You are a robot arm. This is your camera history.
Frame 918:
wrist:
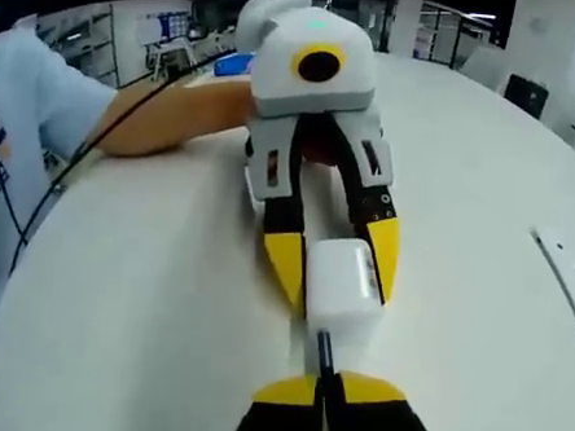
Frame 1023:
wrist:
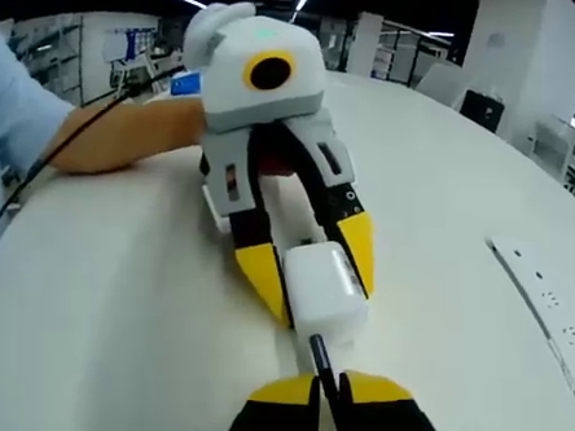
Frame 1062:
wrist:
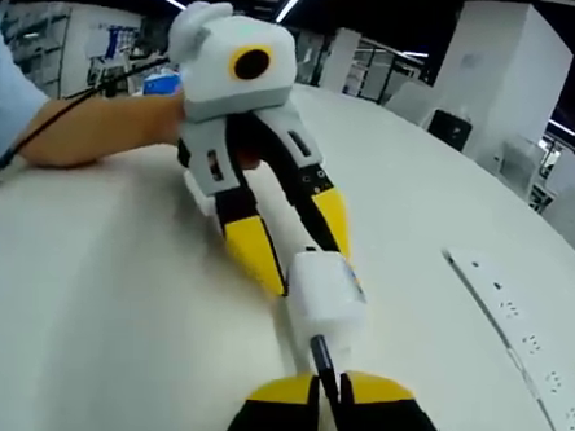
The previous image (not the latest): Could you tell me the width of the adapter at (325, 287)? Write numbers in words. four centimetres
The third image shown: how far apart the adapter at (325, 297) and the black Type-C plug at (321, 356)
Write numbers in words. three centimetres
